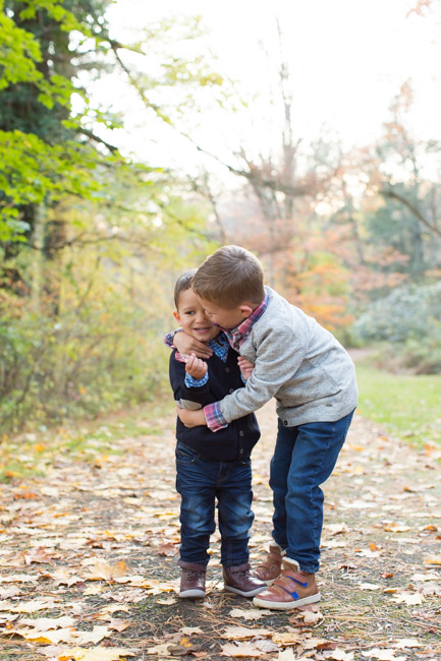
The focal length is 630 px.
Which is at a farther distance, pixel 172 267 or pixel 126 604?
pixel 172 267

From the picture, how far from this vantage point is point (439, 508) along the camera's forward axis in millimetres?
4105

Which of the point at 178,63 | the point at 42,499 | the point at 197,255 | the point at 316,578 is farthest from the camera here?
the point at 197,255

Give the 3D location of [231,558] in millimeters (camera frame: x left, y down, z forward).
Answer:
(-49, 999, 2736)

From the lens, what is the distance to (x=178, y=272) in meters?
12.7

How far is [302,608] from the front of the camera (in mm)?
2551

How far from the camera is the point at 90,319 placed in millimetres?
8547

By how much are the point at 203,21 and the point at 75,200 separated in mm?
3505

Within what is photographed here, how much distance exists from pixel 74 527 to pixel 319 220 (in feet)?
87.6

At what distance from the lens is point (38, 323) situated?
291 inches

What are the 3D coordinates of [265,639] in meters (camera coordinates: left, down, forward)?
(-0.16, 1.12, 2.27)

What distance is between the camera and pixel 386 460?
19.5 ft

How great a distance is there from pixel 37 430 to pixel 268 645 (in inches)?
216

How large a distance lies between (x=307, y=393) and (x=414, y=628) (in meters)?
0.96

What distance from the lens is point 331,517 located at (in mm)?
4000

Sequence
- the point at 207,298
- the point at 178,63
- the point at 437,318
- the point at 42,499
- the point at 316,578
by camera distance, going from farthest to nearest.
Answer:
the point at 437,318 → the point at 178,63 → the point at 42,499 → the point at 316,578 → the point at 207,298

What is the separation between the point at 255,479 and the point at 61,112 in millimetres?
6353

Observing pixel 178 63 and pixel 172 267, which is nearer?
pixel 178 63

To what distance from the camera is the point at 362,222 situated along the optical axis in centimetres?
3356

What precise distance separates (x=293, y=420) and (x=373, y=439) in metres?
5.08

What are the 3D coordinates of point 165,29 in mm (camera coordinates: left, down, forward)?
(702, -3840, 7988)

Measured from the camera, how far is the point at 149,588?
2803mm

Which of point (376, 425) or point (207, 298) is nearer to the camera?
point (207, 298)
